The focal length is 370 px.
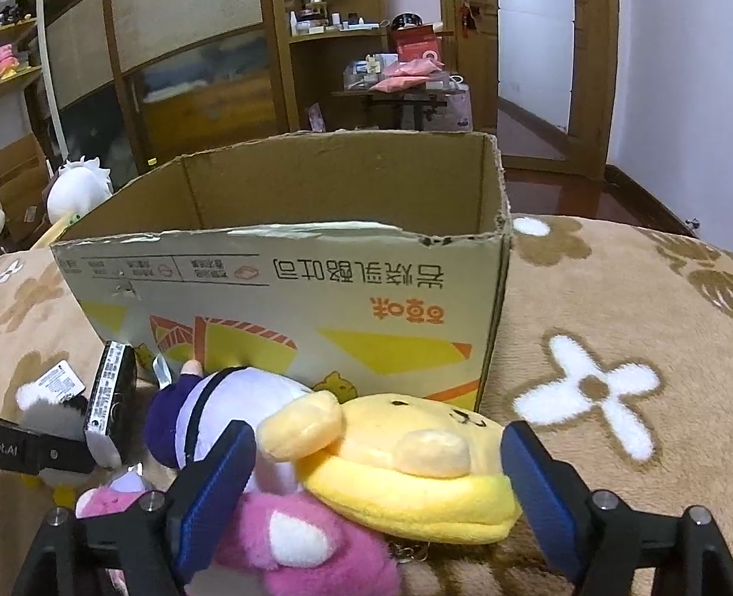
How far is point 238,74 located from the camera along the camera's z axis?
3.712 ft

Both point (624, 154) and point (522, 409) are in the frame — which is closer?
point (522, 409)

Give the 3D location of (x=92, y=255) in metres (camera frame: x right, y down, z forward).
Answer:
(-0.136, -0.024, 0.146)

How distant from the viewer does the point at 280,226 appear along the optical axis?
112mm

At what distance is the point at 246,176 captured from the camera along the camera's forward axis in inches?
10.29

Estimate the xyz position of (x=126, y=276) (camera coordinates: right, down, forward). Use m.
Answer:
(-0.114, -0.013, 0.148)

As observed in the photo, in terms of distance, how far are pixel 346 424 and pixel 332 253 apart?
5.1cm

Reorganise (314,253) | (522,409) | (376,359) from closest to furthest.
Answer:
(314,253) < (376,359) < (522,409)

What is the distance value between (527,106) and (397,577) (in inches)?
78.62

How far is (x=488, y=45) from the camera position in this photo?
1.374 metres

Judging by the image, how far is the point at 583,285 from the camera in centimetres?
24.4

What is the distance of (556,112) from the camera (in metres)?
1.556

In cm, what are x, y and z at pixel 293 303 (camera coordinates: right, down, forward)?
(-2.6, 0.2, 13.1)

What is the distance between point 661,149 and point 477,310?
180.0cm

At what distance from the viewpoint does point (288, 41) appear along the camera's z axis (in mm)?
976

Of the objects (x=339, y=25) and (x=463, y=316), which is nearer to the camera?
(x=463, y=316)

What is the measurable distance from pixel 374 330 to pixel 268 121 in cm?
133.2

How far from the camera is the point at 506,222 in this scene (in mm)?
107

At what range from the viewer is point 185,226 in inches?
11.10

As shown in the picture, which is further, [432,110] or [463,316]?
[432,110]

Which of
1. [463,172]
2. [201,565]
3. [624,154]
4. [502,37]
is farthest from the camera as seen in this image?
[624,154]

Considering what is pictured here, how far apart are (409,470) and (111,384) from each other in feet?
0.567

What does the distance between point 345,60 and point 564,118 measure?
1.167 m
